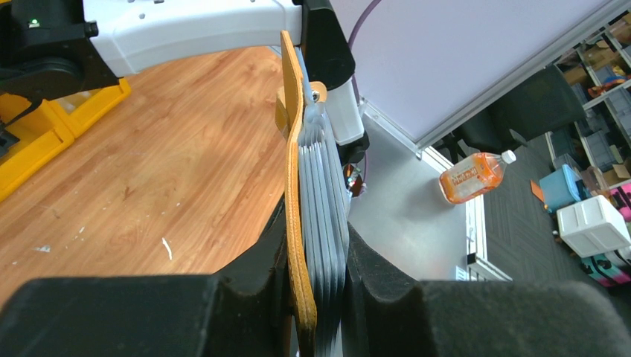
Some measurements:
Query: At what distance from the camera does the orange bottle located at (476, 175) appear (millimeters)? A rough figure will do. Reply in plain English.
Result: About 834 millimetres from the camera.
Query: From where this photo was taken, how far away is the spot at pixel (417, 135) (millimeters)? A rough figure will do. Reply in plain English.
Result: About 958 millimetres from the camera.
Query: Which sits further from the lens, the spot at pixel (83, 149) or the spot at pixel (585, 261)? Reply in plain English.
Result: My answer is the spot at pixel (585, 261).
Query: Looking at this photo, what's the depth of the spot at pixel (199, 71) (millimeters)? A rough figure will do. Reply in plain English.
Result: About 643 millimetres from the camera.
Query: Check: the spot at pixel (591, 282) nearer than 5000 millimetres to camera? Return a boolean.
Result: true
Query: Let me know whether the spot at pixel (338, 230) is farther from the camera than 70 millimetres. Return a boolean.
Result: true
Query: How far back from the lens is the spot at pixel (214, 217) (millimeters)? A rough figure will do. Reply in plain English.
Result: Depth: 519 millimetres.
